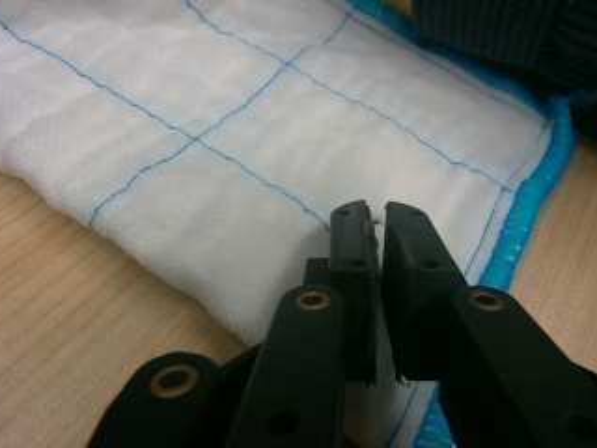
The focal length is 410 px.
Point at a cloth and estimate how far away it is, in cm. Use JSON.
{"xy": [198, 120], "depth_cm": 13.4}
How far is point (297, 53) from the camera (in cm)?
15.8
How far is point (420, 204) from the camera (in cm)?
13.6
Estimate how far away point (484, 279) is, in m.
0.127
